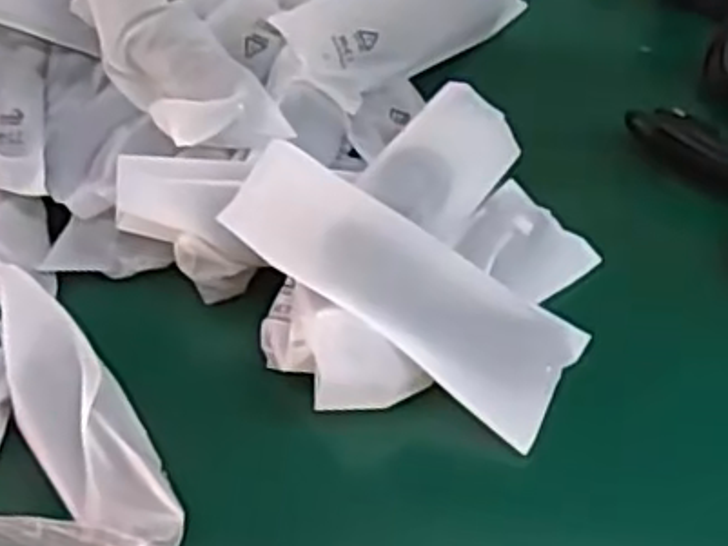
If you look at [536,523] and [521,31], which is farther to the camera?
[521,31]

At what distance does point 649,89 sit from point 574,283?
14.6 centimetres

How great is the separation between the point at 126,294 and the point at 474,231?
17.2cm

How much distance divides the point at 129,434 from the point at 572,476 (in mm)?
184

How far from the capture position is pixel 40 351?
1.505 feet

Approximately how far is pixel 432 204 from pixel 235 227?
0.089m

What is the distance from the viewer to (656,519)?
0.420 metres

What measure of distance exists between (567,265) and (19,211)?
0.263 metres

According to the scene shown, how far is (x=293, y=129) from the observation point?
506mm

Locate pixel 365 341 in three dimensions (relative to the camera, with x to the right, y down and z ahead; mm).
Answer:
(1, 28, 433)

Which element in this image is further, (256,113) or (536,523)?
(256,113)

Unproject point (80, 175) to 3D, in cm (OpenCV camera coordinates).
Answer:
(-13.5, -4.7, 51.8)

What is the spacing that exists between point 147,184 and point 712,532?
27.8 cm

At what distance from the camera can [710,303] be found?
1.486 feet

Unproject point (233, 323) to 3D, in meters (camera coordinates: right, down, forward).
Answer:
(-0.061, 0.024, 0.509)

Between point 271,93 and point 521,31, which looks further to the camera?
point 521,31

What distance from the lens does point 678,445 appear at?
0.426 m

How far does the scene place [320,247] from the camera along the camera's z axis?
1.459ft

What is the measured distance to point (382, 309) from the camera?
441 millimetres

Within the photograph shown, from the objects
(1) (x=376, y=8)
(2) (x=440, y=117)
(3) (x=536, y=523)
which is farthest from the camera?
(1) (x=376, y=8)

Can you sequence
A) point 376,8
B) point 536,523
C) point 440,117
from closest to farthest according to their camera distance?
point 536,523
point 440,117
point 376,8

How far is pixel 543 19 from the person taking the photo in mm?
598

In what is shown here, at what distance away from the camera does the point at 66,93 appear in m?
0.556
